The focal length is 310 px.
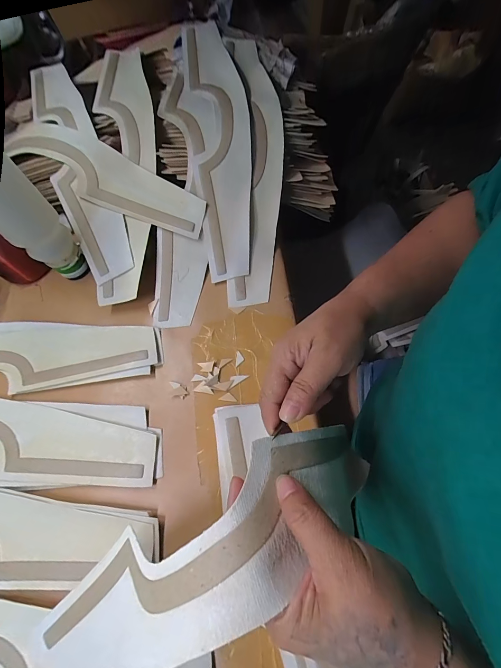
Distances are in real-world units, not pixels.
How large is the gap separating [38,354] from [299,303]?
66.1cm

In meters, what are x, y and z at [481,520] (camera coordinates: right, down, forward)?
(0.111, 0.089, 0.146)

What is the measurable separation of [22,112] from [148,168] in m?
0.242

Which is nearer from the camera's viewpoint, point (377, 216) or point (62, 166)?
point (62, 166)

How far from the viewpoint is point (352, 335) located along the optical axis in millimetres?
203

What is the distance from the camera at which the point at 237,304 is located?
39.2 cm

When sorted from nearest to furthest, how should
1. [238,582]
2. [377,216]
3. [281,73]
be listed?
[238,582] < [281,73] < [377,216]

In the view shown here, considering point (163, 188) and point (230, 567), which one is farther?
point (163, 188)

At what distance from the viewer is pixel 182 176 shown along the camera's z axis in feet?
1.372

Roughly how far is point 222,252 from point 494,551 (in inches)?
14.46

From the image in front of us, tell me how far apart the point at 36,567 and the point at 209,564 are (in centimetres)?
24.3

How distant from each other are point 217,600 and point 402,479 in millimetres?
139

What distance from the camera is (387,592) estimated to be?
0.470 ft

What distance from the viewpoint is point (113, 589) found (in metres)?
0.233

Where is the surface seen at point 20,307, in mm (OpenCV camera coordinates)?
(-311, -36, 414)

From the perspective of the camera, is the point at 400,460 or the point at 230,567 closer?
the point at 230,567

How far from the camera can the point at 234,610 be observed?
14.8cm

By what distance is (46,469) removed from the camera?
12.74 inches

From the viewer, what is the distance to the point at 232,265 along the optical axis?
401 mm

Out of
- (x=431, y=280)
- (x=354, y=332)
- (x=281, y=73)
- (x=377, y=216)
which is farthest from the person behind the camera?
(x=377, y=216)

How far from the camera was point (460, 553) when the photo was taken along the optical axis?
157 mm

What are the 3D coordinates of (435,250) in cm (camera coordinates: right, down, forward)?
(15.0, -6.8, 24.8)

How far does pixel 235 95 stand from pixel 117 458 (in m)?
0.474
